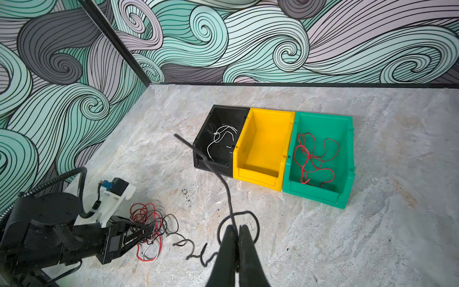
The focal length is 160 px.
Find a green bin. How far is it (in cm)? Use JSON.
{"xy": [332, 127], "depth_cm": 38.9}
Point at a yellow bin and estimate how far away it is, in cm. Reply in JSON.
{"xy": [260, 152], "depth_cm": 45.6}
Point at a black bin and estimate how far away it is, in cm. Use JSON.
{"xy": [223, 115], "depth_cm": 50.6}
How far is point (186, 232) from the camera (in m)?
0.39
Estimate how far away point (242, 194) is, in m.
0.41
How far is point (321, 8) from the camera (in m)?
0.43
